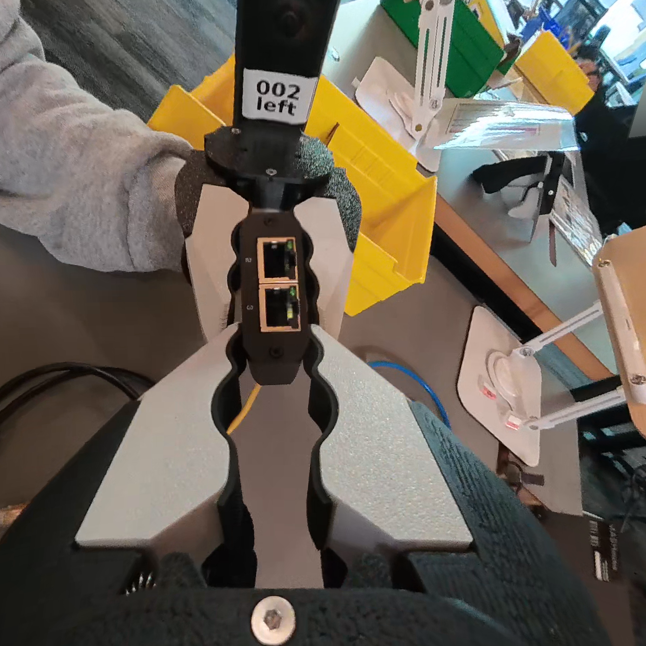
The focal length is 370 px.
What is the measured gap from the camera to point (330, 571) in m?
0.295

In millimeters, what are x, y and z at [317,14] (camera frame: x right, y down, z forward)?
(-5, -133, 180)

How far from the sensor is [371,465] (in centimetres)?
7.7

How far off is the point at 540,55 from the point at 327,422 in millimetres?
1844

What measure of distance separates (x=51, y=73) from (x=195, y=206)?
21.3 cm

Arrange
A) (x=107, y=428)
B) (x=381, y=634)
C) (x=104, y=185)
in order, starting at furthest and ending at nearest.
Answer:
(x=104, y=185)
(x=107, y=428)
(x=381, y=634)

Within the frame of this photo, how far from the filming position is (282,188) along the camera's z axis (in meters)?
0.209

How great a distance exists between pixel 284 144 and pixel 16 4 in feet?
0.746

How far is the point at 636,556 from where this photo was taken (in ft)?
6.186

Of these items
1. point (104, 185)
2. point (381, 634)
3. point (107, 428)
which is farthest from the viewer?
point (104, 185)

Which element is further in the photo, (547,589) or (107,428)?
(107,428)

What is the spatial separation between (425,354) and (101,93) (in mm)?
1504

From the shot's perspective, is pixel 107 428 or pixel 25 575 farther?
pixel 107 428

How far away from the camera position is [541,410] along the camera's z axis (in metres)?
0.632

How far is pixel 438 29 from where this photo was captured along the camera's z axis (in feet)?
2.144

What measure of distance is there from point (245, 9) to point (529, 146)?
0.524 metres

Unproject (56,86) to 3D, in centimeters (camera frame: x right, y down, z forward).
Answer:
(-19.9, -17.4, 27.5)

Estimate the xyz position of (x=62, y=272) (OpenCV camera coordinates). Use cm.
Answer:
(-21.1, -4.0, 28.3)

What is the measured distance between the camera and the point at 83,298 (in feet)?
0.932

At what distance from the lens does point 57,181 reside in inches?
10.33

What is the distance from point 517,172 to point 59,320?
2.330 ft

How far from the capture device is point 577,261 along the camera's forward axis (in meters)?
0.863
